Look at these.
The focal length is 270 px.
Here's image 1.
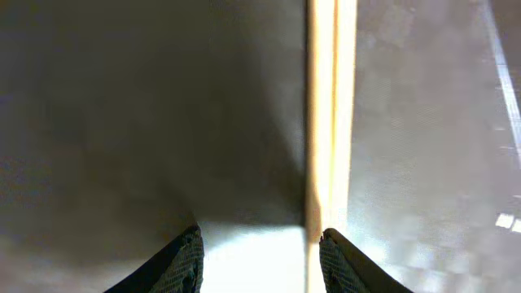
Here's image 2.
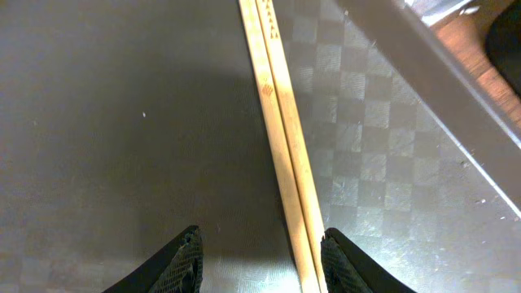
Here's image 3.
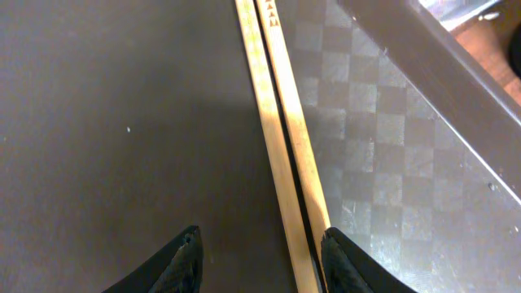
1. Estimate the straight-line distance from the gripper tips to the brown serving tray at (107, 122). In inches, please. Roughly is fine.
3 inches, roughly.
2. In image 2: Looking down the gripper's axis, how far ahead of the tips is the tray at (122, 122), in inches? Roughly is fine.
2 inches in the pointing direction.
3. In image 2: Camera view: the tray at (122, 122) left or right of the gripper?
That's left.
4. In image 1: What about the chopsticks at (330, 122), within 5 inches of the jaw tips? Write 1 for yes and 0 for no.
1
